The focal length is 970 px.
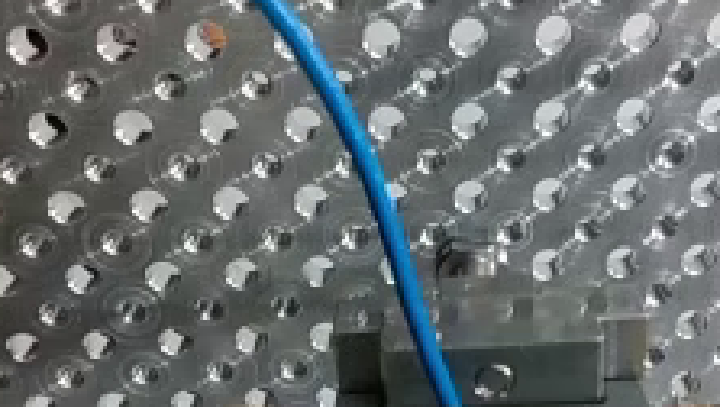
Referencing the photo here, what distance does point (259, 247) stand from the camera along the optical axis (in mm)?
262

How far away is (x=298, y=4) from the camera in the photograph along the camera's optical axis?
0.24 m

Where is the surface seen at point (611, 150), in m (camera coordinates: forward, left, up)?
(0.245, -0.064, 0.014)

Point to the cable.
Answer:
(347,130)

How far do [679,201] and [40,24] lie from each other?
16.3cm

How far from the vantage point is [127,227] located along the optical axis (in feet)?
0.86

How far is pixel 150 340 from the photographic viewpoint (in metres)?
0.27

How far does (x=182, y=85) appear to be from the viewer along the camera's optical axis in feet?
0.81

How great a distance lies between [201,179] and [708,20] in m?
0.13

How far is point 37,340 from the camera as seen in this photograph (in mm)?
276

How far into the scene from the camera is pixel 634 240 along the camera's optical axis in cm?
25.4

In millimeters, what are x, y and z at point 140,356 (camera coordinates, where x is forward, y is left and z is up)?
(276, 61, -43)

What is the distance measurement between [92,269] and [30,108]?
0.04 m

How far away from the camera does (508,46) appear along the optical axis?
0.24 meters
